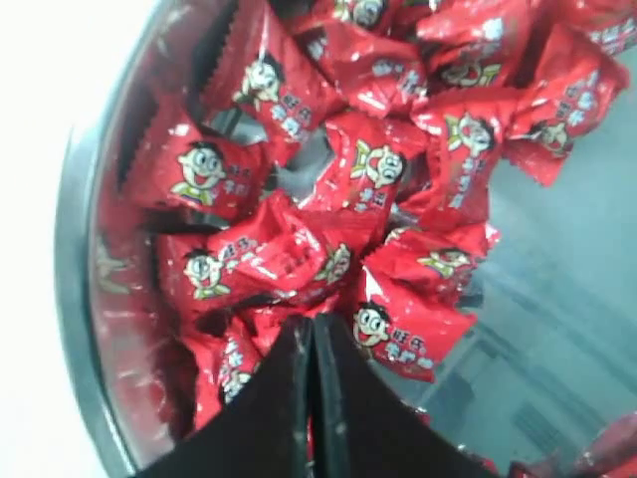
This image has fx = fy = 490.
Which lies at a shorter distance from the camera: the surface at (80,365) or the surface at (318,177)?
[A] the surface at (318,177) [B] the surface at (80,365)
B
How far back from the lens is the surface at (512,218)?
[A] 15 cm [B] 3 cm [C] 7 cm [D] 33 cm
A
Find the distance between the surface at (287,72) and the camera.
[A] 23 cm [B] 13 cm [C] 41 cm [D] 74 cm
B
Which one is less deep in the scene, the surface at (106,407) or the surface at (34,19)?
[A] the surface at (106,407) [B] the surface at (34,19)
A
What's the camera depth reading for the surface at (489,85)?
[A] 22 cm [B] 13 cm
B
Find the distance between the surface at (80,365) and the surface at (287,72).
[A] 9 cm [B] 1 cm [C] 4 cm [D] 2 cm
A
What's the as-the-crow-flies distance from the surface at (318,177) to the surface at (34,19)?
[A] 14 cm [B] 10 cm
B
